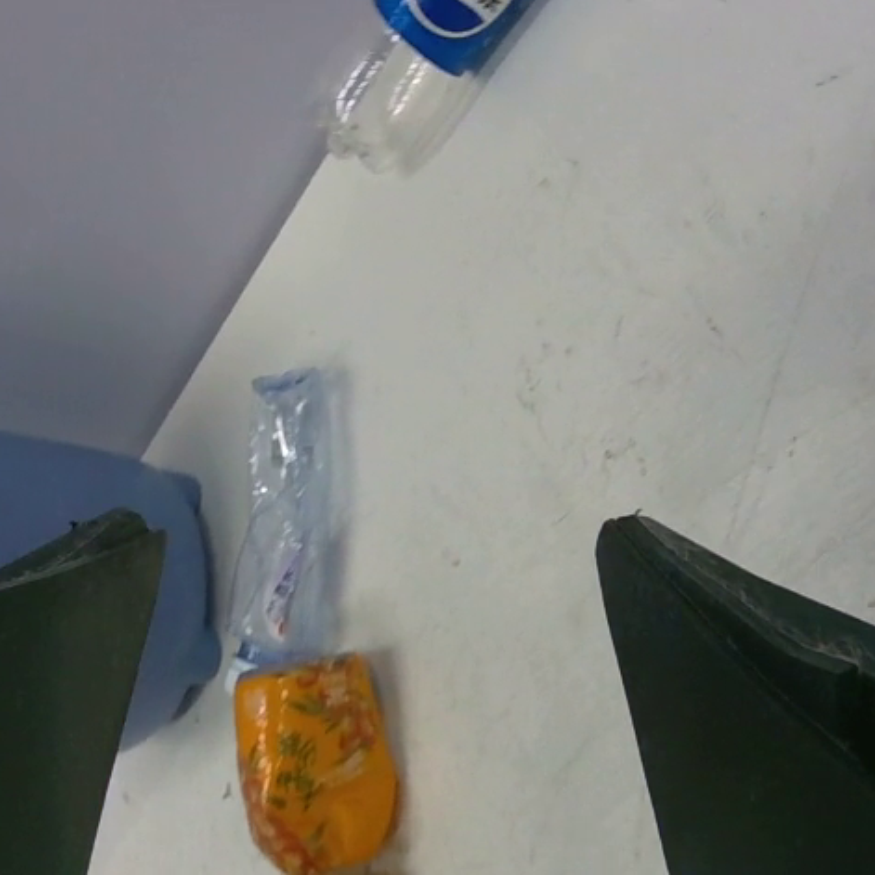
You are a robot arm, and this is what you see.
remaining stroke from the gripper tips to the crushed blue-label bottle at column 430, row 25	289 millimeters.
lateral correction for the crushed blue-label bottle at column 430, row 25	Right.
